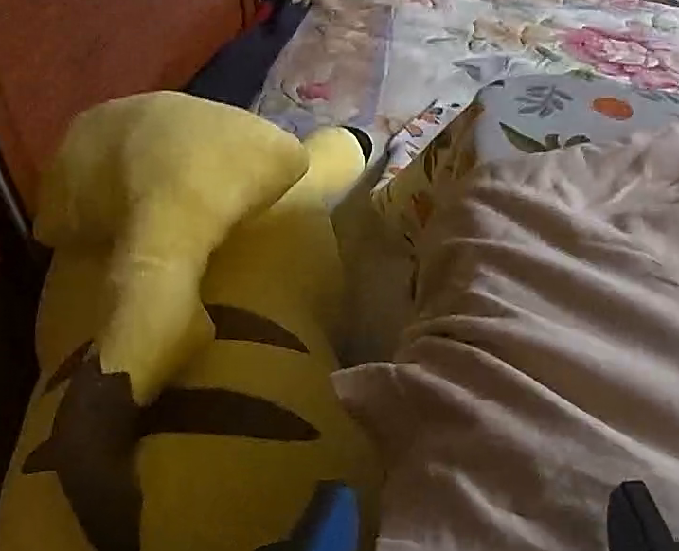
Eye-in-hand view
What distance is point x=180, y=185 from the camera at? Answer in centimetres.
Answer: 27.7 cm
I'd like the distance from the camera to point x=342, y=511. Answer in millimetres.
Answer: 104 mm
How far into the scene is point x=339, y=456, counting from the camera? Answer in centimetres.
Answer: 24.4 cm
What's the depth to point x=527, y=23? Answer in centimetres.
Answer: 96.7 cm
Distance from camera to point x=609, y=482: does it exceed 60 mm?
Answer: yes
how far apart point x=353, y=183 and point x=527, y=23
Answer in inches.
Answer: 26.8 in
